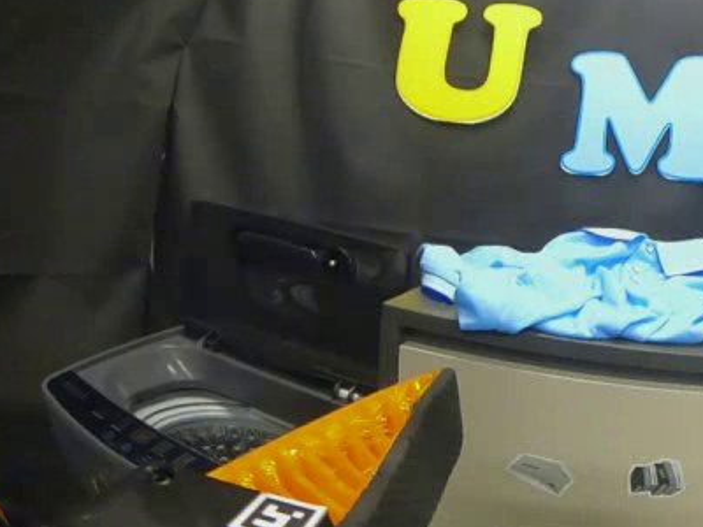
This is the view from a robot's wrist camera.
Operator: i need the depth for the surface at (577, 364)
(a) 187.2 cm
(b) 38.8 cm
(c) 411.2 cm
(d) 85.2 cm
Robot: (b)
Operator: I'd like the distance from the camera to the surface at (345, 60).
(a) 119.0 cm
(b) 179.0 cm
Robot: (a)
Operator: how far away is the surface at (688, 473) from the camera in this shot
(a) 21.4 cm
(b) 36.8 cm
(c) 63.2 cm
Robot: (b)
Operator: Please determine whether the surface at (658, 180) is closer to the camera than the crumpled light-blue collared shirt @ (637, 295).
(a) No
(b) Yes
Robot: (a)
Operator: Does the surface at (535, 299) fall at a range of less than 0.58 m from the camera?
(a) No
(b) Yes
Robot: (b)
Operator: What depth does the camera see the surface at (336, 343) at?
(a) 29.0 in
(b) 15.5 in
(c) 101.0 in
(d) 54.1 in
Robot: (a)
